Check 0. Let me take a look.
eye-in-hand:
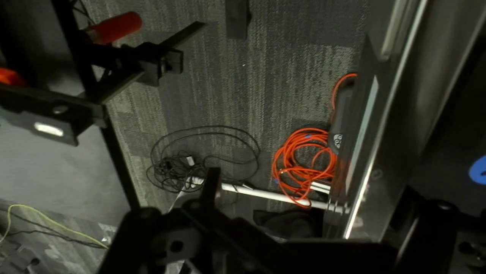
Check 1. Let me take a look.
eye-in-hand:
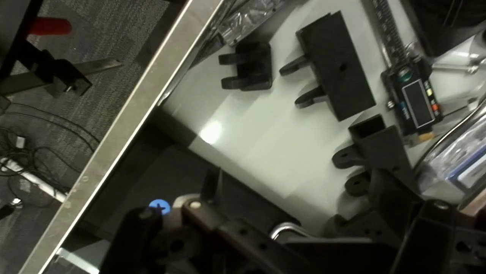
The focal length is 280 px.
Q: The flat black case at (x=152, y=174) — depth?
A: 27.0 cm.
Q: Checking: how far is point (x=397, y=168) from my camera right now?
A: 24.1 cm.
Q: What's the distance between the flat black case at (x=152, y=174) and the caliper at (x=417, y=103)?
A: 24.8 cm.
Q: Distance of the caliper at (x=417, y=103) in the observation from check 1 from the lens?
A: 23.8 cm.
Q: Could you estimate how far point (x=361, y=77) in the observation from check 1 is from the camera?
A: 21.6 cm.
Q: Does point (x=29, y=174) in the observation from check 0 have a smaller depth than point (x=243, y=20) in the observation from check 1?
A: No.
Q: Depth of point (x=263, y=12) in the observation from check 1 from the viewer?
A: 22.3 cm.
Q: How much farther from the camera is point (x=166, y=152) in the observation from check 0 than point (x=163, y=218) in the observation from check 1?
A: 132.5 cm.
